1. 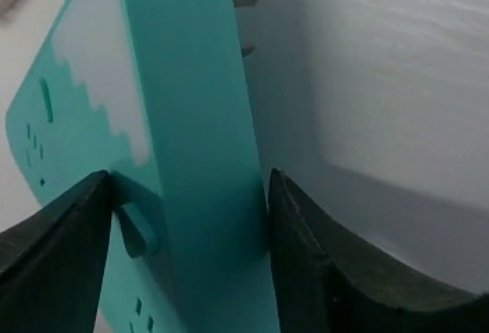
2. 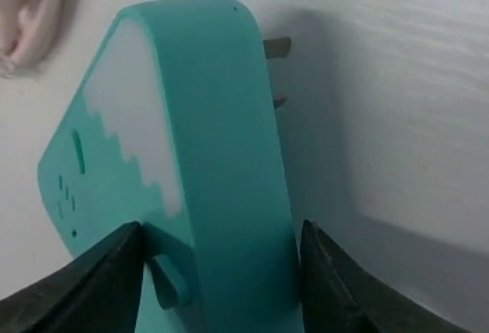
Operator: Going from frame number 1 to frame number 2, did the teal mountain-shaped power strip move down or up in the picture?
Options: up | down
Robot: down
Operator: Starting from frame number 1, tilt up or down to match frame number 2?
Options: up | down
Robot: up
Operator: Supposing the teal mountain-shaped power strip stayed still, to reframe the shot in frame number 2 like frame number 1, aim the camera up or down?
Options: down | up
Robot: down
